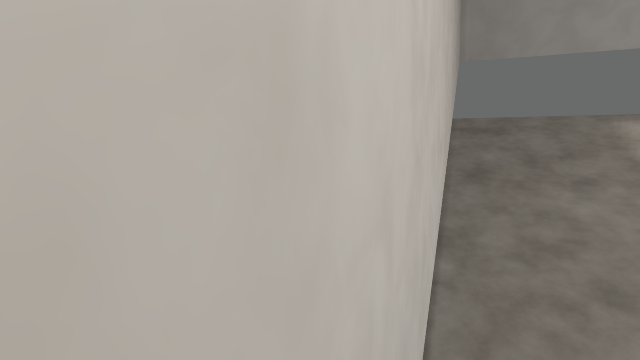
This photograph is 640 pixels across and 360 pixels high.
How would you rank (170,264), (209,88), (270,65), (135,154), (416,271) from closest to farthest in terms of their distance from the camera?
(135,154)
(170,264)
(209,88)
(270,65)
(416,271)

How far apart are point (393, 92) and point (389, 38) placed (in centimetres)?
11.3

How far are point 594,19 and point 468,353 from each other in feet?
16.28

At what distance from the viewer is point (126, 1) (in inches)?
6.93

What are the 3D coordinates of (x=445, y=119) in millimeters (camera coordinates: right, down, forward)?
(900, -434, 2654)

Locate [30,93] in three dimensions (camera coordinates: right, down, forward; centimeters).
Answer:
(-10.9, -3.2, 13.9)

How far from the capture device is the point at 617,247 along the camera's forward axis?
2.01 metres

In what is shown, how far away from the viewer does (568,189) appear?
250.5 cm

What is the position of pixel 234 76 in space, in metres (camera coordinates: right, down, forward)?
(-0.060, -0.072, 0.259)

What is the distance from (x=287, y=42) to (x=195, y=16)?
0.403 ft

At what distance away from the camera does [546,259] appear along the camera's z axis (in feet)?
6.64

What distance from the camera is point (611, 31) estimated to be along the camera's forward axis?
466.2cm

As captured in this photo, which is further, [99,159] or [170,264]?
[170,264]

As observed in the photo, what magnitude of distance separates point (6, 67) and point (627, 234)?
2.70 metres

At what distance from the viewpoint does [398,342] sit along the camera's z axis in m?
0.99

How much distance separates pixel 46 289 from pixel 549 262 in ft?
7.64

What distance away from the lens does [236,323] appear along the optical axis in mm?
272

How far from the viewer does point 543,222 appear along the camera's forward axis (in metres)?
2.27

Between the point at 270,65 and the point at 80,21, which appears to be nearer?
the point at 80,21

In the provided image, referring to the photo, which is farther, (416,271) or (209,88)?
(416,271)

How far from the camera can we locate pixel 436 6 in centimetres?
168.1

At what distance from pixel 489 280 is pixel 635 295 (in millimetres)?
629

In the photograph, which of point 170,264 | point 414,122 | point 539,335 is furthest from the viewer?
point 539,335
